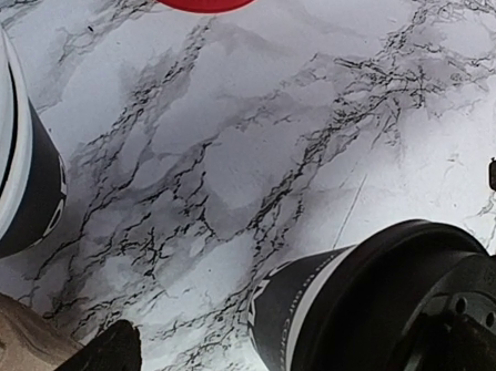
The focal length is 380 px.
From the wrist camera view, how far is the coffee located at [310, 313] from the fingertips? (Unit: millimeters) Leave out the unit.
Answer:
10
